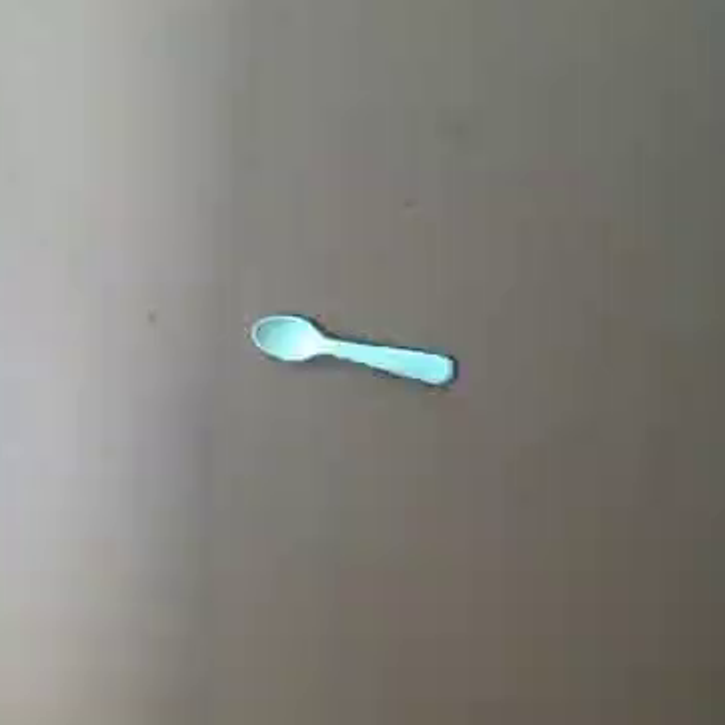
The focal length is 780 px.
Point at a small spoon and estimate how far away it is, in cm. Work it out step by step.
Pixel: (353, 351)
Edges: (250, 331), (456, 365)
Span in the image = √((456 - 250)² + (365 - 331)²) = 209 px
Real span ≈ 16.1 cm
Distance from the camera = focal length × real span / span in the image = 780 × 16.1 / 209 = 60.1 cm
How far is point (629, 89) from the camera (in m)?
0.557
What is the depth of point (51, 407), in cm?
61.2
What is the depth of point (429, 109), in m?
0.562
